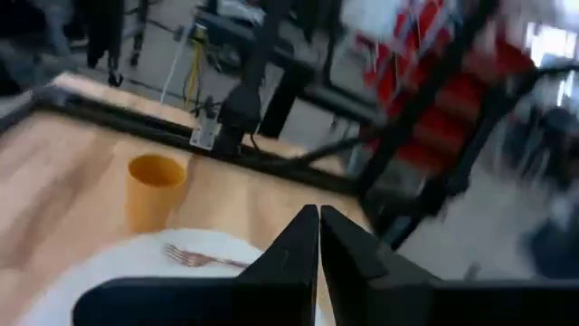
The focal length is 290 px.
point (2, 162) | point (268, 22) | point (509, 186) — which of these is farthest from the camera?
point (509, 186)

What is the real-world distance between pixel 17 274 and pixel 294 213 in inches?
16.88

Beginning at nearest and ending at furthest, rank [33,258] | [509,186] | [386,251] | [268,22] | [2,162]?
[386,251]
[33,258]
[2,162]
[268,22]
[509,186]

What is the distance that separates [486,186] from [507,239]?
0.341 m

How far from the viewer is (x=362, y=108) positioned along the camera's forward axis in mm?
999

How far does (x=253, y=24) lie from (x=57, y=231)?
722mm

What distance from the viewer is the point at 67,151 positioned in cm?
49.9

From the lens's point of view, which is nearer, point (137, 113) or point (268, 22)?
point (268, 22)

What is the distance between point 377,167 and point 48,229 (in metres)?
0.646

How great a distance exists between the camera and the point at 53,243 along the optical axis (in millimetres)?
372

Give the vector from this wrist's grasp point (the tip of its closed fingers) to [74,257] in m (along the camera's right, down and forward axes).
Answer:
(-0.286, 0.098, 0.258)

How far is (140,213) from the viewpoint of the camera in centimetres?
40.8

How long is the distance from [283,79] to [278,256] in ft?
3.246

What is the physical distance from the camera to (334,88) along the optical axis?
39.71 inches

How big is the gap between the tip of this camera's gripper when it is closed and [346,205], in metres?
0.638

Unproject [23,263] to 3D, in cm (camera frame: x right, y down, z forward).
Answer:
(-31.5, 11.5, 34.0)

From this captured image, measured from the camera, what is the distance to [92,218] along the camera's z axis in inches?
16.58

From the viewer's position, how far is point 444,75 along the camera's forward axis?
604 millimetres

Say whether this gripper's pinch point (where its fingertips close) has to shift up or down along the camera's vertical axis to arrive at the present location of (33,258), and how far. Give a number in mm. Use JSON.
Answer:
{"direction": "down", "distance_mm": 93}

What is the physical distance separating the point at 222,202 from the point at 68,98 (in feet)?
1.270

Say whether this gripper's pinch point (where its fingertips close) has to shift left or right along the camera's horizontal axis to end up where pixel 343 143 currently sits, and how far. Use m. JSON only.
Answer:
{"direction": "right", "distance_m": 0.125}

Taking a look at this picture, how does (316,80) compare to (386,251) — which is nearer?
(386,251)

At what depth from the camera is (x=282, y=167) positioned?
70.5 cm

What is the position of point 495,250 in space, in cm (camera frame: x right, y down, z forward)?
(127.7, 53.2, 182.2)

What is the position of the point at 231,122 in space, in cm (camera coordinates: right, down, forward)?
(-13.0, -9.2, 62.5)

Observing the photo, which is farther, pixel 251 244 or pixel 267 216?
pixel 267 216

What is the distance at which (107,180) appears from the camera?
0.485 meters
